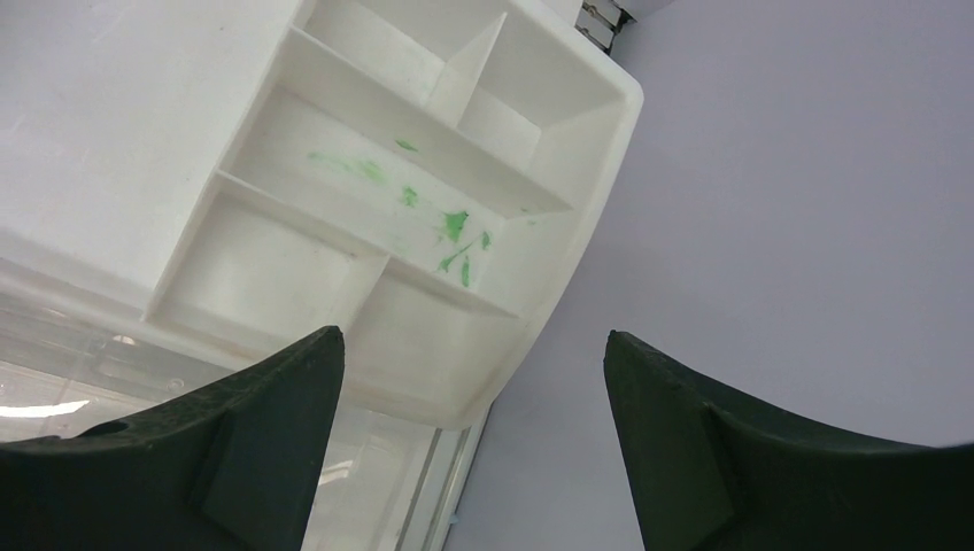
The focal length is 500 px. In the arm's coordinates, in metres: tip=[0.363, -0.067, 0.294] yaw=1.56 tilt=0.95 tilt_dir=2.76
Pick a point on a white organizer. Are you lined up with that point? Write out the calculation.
White organizer: at (366, 195)
Going straight down, the gripper lands at: (388, 312)
Error right in the picture ≈ -0.010 m
Error up in the picture ≈ 0.052 m
Picture right, in the arm's axes = (cos(yaw), sin(yaw)) = (cos(1.56), sin(1.56)) = (0.011, 1.000)
Picture up, in the arm's axes = (-sin(yaw), cos(yaw)) = (-1.000, 0.011)
Move = error right × picture right + error up × picture up = -0.010 × (0.011, 1.000) + 0.052 × (-1.000, 0.011) = (-0.052, -0.009) m
New position = tip + move = (0.363, -0.067) + (-0.052, -0.009) = (0.311, -0.076) m
Length of the move = √((-0.052)² + (-0.009)²) = 0.053 m
Lined up (within 0.02 m)? 0.053 ≥ 0.02, so no
